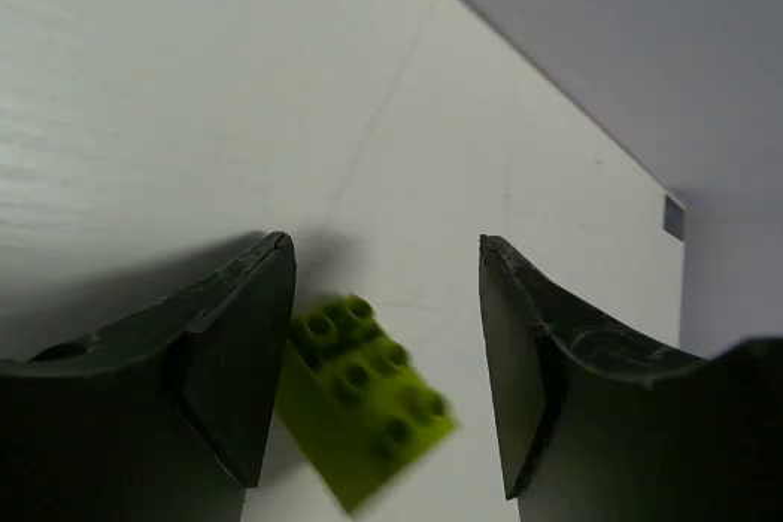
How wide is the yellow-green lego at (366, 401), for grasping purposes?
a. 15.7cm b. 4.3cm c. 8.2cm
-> b
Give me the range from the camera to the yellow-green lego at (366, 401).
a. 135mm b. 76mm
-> a
